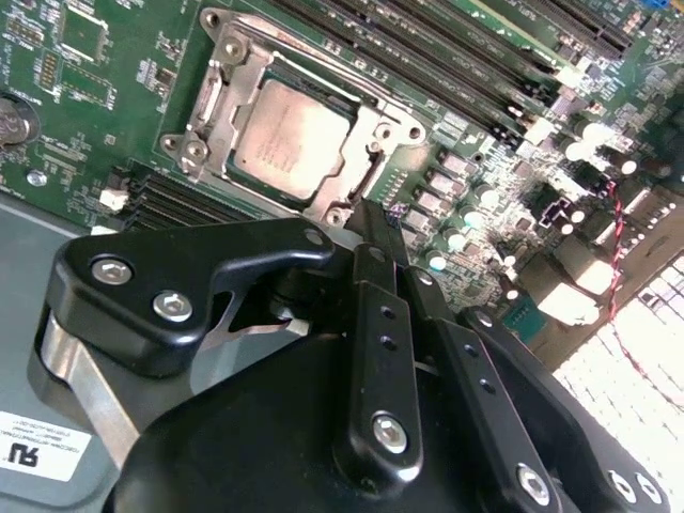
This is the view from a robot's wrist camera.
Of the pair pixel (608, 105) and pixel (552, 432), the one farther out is pixel (608, 105).
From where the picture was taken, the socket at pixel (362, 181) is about 195 millimeters away.
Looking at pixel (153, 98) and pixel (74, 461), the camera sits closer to pixel (74, 461).
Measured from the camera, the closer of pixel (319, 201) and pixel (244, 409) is pixel (244, 409).
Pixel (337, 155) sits 185 millimeters from the camera.
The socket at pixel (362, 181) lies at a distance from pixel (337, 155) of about 18 millimeters.
